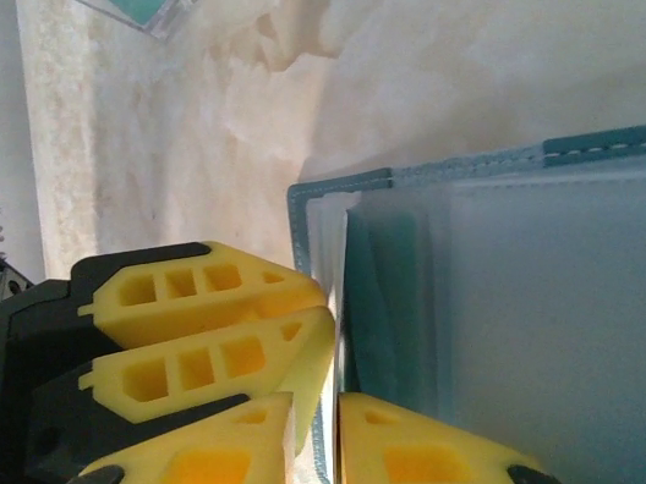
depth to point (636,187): 0.079 m
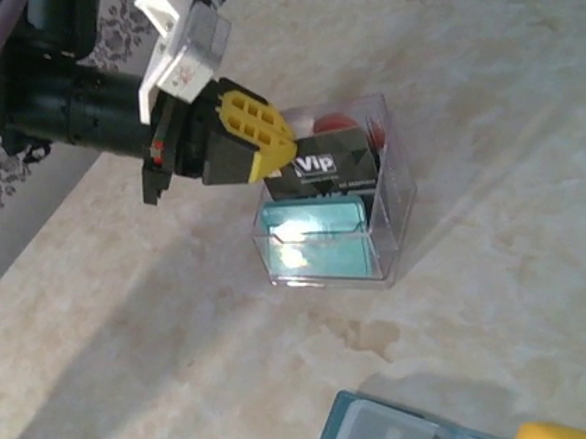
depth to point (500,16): 0.526 m
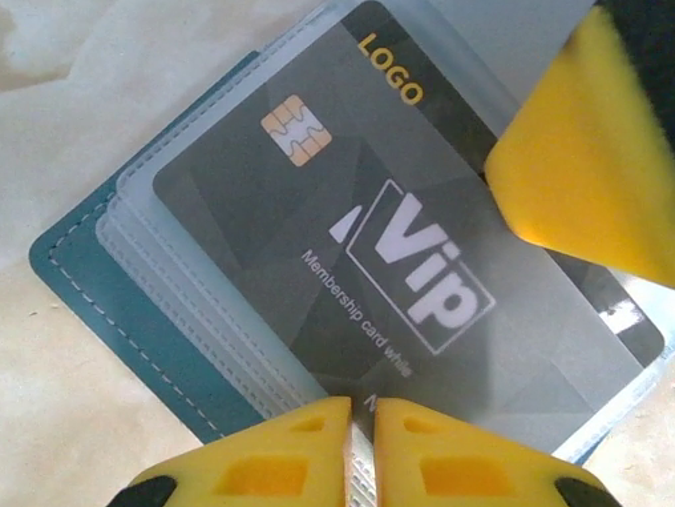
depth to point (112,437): 0.096 m
